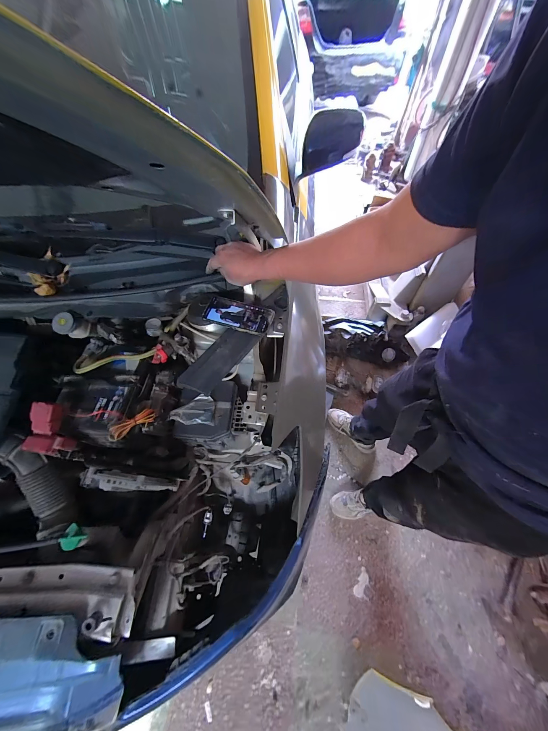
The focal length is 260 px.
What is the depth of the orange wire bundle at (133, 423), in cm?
54.7
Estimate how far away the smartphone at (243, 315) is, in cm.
60.8
